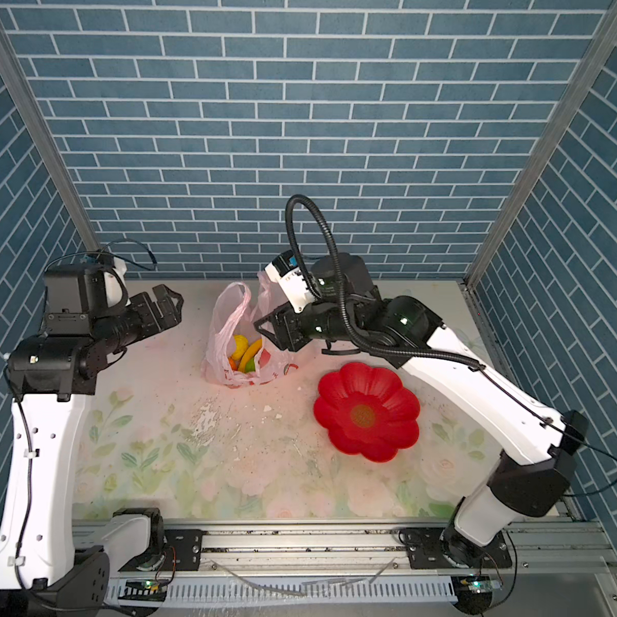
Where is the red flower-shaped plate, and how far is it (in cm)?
(367, 411), 94.7 cm
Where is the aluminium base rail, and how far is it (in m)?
(374, 568), 0.744 m
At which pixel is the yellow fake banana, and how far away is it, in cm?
(241, 351), 101.1 cm
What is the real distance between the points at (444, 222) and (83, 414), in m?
1.051
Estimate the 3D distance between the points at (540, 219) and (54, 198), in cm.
123.7
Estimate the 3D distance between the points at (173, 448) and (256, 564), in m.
0.306
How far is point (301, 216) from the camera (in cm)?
108.2
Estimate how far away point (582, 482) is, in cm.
83.4
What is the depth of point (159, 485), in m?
0.833
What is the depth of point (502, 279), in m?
1.125
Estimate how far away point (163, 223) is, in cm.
110.0
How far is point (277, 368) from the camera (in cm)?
89.6
